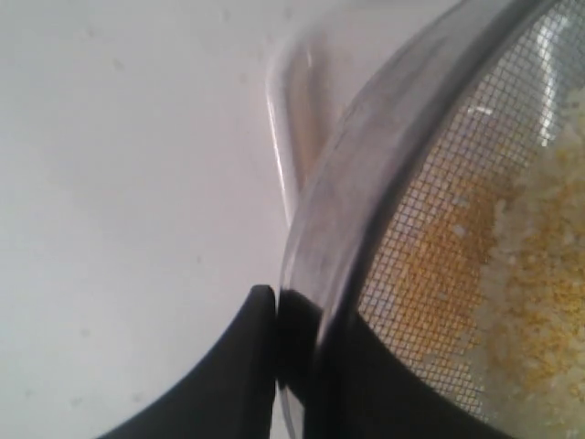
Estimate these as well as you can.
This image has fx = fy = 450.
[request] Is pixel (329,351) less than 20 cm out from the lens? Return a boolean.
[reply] true
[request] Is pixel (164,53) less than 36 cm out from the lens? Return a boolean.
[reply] true
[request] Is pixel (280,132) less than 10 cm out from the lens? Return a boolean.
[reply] false
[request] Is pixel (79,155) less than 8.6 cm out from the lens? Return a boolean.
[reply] false
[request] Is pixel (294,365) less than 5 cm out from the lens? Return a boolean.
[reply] false
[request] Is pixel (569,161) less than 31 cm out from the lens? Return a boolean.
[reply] true
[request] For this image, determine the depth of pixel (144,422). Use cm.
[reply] about 6.2 cm
